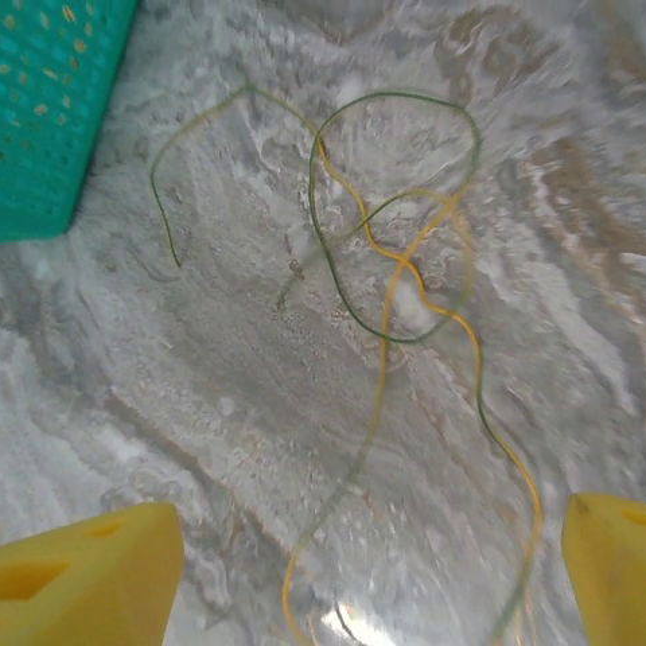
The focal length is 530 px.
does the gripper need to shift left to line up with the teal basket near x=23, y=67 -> yep
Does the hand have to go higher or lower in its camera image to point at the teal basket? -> up
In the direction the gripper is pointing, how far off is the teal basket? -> about 22.8 centimeters
